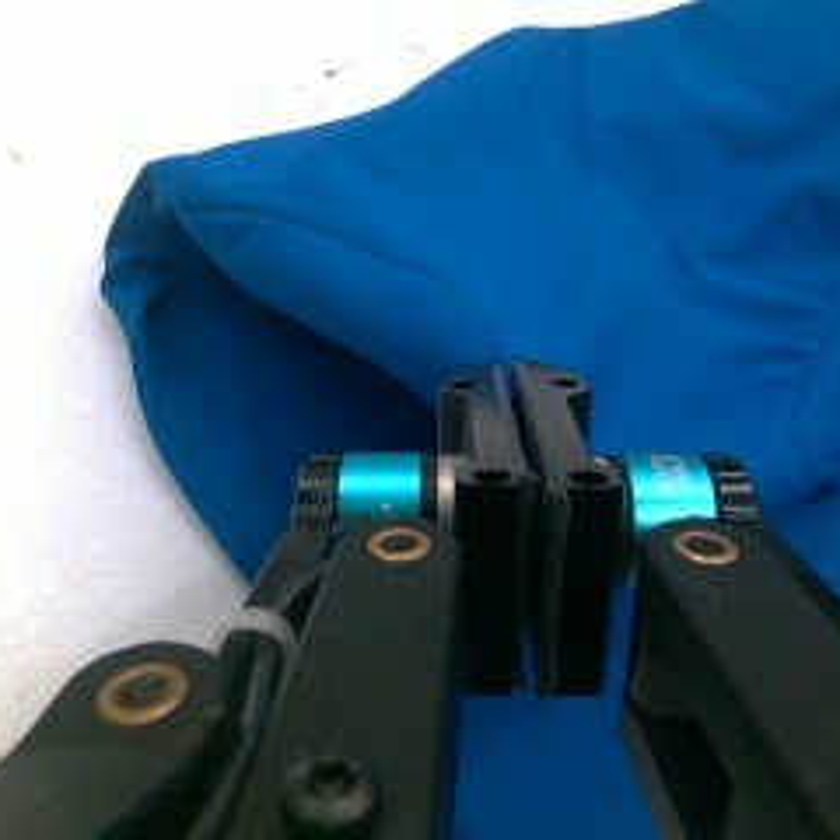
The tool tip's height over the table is 0.06 m.
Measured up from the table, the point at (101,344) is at 0.00 m.
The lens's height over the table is 0.16 m.
